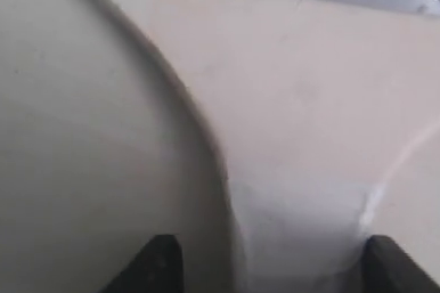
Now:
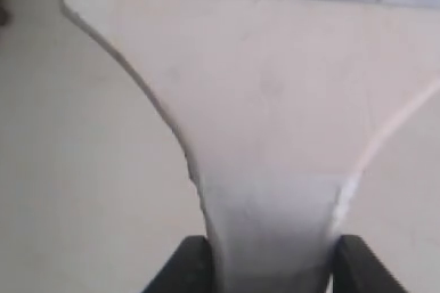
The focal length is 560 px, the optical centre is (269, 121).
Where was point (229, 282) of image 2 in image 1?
moved
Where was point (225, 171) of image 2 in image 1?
moved
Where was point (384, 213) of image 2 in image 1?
out of view
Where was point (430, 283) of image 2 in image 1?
out of view
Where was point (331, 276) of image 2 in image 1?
on the gripper
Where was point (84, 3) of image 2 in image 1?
moved
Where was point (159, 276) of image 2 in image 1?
on the gripper
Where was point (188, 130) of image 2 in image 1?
moved
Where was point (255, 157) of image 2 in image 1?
moved
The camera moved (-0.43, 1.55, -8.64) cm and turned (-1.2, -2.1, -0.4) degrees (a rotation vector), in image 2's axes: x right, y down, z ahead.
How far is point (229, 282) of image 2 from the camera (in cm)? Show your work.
In image 1: it moved, so can't triangulate
Depth ~ 10.2 cm
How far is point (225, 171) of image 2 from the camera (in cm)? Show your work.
In image 1: it moved, so can't triangulate
Depth ~ 9.7 cm
